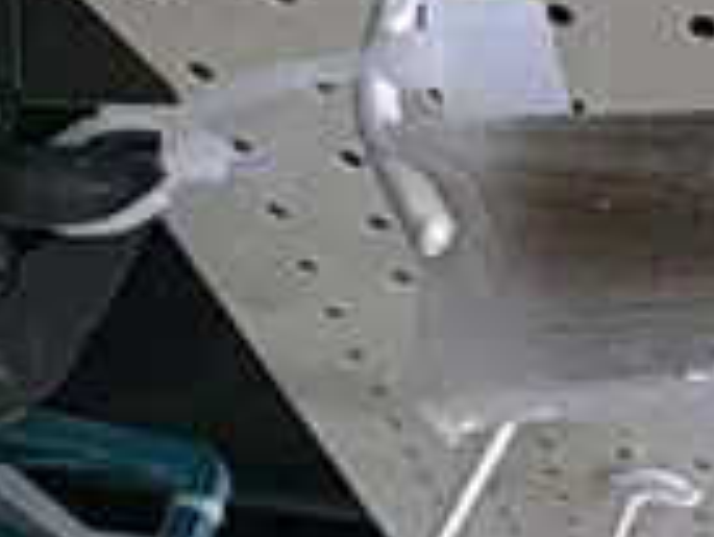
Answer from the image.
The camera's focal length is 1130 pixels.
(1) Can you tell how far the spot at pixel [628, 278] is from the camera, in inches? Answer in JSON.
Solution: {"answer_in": 3.7}
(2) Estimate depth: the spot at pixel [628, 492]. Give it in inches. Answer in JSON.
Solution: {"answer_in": 18.2}
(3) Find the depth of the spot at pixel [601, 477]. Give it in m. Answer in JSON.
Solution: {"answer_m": 0.455}
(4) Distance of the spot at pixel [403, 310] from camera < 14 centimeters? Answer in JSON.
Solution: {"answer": false}
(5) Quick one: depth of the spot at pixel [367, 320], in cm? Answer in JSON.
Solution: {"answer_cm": 36.8}
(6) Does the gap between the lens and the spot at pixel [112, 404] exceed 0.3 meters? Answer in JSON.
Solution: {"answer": true}
